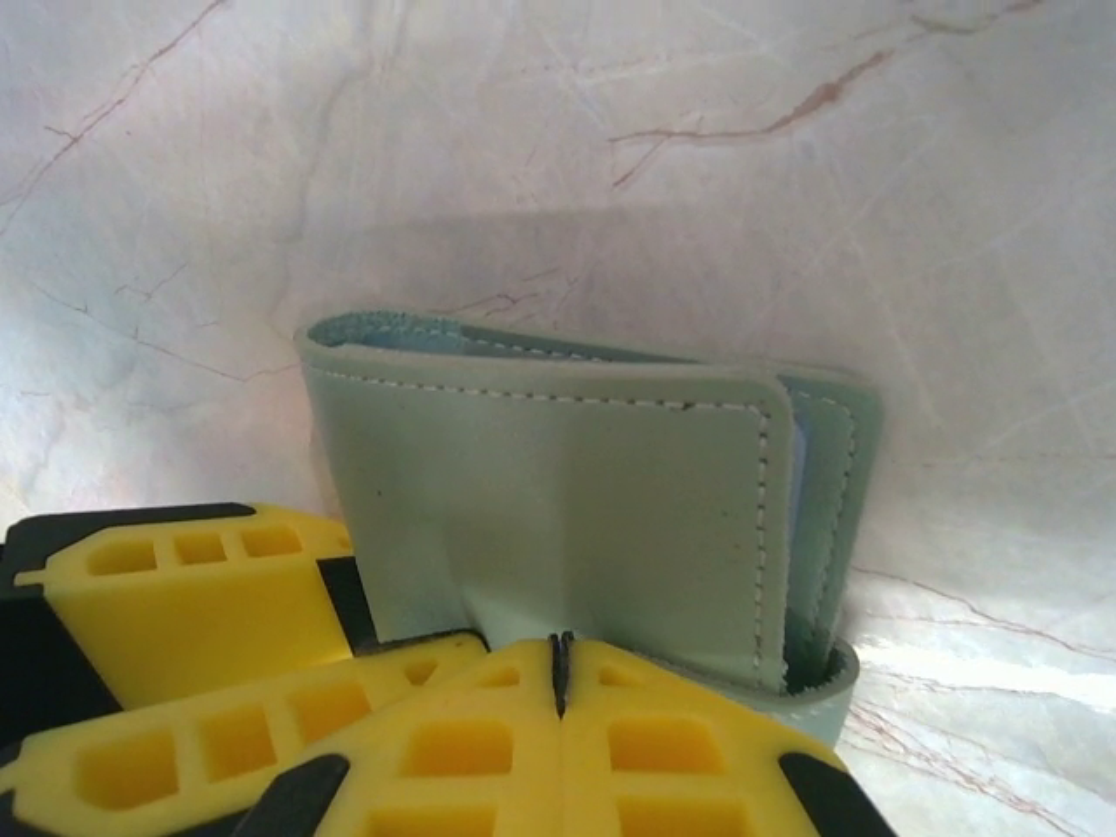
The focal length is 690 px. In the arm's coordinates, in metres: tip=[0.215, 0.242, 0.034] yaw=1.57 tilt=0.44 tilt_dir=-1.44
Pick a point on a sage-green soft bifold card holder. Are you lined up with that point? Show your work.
Sage-green soft bifold card holder: pixel (656, 504)
Where the gripper would land: (581, 643)
Error right in the picture ≈ 0.009 m
Error up in the picture ≈ 0.027 m
Picture right, in the arm's axes = (cos(yaw), sin(yaw)) = (cos(1.57), sin(1.57)) = (0.001, 1.000)
Picture up, in the arm's axes = (-sin(yaw), cos(yaw)) = (-1.000, 0.001)
Move = error right × picture right + error up × picture up = 0.009 × (0.001, 1.000) + 0.027 × (-1.000, 0.001) = (-0.027, 0.009) m
Target = tip + move = (0.215, 0.242) + (-0.027, 0.009) = (0.188, 0.251) m
Length of the move = √((-0.027)² + 0.009²) = 0.028 m
Lined up (within 0.02 m)? 0.028 ≥ 0.02, so no
